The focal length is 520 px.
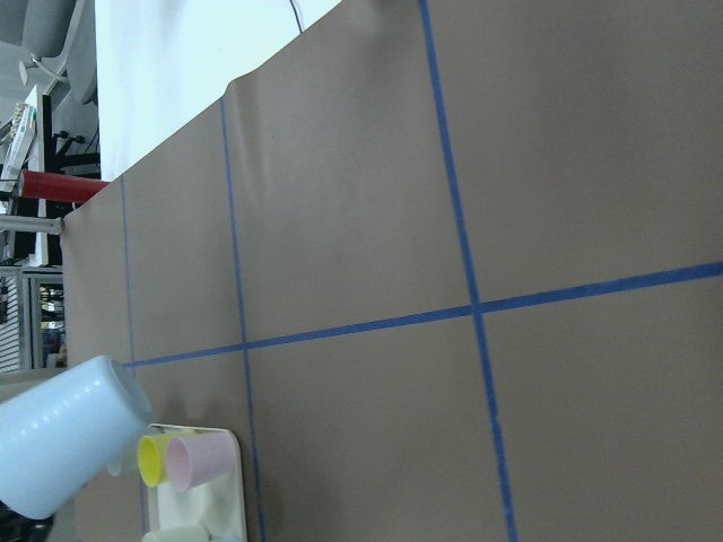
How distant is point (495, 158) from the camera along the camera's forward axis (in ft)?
1.614

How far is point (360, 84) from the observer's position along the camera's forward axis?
24.28 inches

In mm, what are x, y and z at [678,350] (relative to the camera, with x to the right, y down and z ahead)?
(232, 60, 383)

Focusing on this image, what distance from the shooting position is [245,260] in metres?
0.778

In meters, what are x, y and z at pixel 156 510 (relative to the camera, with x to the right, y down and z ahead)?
(-0.381, 0.446, 0.961)

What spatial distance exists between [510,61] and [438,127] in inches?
3.61

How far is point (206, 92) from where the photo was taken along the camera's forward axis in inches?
42.47

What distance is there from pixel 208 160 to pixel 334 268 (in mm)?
355

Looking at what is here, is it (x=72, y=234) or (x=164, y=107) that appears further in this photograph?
(x=72, y=234)

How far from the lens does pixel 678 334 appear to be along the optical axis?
0.384m

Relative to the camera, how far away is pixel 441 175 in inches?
21.01

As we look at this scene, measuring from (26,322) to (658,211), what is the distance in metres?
1.994

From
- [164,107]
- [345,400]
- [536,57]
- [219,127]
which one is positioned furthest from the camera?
[164,107]

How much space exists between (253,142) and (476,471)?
1.766ft

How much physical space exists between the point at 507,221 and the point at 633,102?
0.138 meters

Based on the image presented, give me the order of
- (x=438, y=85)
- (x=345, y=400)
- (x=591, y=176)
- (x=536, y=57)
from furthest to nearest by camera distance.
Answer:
1. (x=345, y=400)
2. (x=438, y=85)
3. (x=536, y=57)
4. (x=591, y=176)

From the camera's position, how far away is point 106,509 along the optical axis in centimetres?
112.5

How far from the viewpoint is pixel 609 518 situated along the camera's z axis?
41.3cm

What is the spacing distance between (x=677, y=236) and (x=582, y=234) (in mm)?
70

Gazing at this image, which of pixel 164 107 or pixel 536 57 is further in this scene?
pixel 164 107

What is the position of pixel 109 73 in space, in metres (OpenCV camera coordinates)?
(-0.699, -0.539, 1.437)

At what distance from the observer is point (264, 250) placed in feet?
2.441

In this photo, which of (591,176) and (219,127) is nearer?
(591,176)
